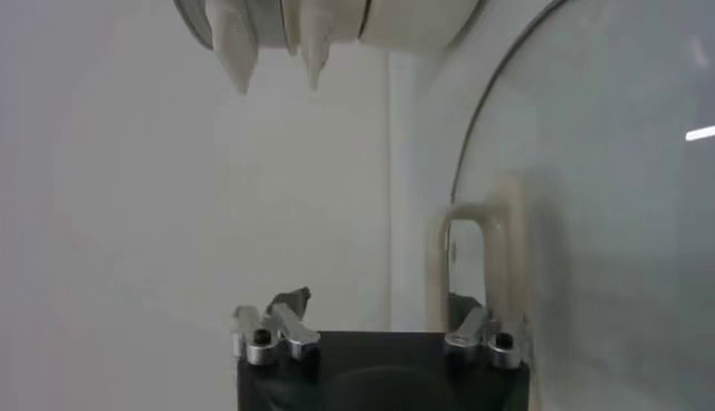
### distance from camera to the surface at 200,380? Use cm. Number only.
54.3

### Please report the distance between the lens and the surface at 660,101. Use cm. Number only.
13.6

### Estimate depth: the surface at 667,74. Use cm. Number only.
13.4

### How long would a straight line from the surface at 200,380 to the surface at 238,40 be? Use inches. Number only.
19.6

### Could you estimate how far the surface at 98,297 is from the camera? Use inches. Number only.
21.3

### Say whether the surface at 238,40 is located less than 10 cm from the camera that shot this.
No.

